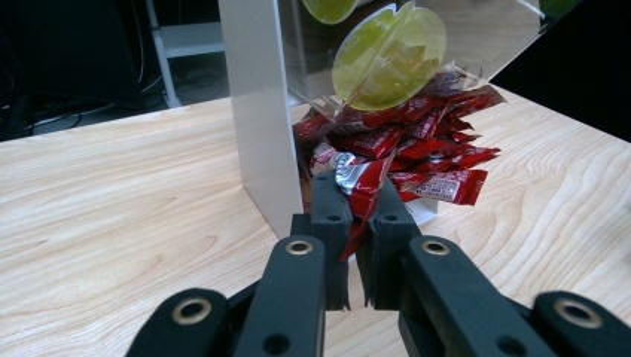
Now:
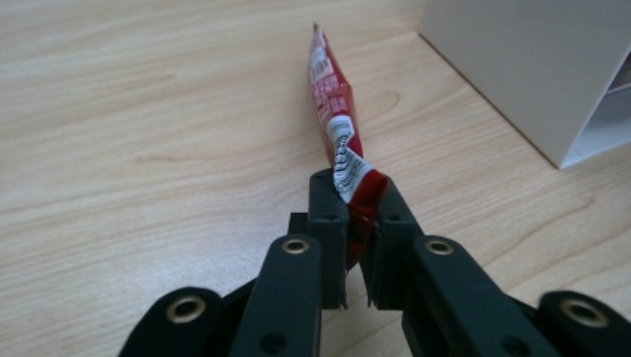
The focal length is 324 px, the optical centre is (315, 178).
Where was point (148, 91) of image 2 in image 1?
[21, 256]
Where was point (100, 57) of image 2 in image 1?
out of view
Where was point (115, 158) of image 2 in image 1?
out of view
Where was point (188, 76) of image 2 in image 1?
[58, 240]
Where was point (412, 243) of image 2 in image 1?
on the gripper
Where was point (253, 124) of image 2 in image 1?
[101, 274]
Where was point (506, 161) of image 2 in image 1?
hidden
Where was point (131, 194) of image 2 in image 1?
out of view
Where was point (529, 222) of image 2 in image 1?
hidden
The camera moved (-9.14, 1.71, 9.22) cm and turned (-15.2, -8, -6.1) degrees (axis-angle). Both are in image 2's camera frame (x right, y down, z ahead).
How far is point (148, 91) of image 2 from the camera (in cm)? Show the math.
Match in image 1: (21, 256)
Lens distortion: small
Without the rotation = (21, 256) rotated by (15.2, 8, 6.1) degrees = (97, 140)
Shift in x = 97 − 148 = -51 px
Pixels from centre = 97 − 315 = -218 px
Depth = (focal length × move right − pixels from centre × move ahead) ÷ shift = (324 × (-9.14) − (-218) × 9.22) ÷ (-51) = (-2961.36 − (-2009.96)) ÷ (-51) = -951.4 ÷ (-51) = 18.7 cm
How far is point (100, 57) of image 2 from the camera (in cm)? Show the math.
Match in image 1: out of view, so can't triangulate
Estimated depth ≈ 19.6 cm
